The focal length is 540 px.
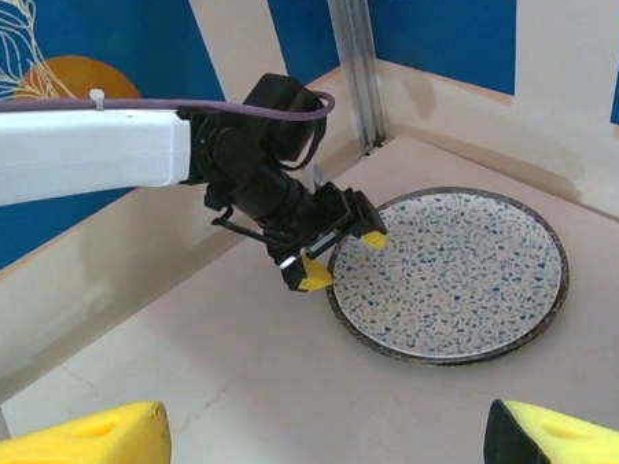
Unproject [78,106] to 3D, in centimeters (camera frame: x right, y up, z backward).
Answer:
(-15.7, 8.5, -36.9)

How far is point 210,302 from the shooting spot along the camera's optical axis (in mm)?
709

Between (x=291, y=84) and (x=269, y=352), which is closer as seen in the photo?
(x=291, y=84)

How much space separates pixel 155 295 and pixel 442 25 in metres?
0.55

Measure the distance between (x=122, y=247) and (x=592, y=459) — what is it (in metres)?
0.73

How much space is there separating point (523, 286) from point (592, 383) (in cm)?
11.8

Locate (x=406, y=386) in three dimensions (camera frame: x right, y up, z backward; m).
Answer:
(0.101, -0.159, -0.552)

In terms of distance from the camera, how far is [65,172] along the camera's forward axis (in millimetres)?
353

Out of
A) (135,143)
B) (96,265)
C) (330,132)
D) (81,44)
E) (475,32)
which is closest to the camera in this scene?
(135,143)

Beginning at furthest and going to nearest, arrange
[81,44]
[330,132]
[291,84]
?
1. [330,132]
2. [81,44]
3. [291,84]

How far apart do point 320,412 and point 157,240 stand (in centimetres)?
36.1

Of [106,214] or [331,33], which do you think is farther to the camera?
[331,33]

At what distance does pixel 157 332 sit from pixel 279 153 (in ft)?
1.07

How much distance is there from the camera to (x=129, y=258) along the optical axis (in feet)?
2.48

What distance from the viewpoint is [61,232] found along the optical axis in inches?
26.66

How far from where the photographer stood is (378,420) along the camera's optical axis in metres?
0.53

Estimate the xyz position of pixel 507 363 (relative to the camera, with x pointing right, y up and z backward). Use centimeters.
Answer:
(20.3, -13.4, -54.6)

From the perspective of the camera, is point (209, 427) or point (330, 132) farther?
point (330, 132)

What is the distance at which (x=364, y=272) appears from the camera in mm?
644

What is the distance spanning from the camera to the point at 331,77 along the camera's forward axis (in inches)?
33.59

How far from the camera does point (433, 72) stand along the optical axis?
76.8cm

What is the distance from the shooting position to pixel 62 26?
0.59m

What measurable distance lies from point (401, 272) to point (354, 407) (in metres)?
0.17
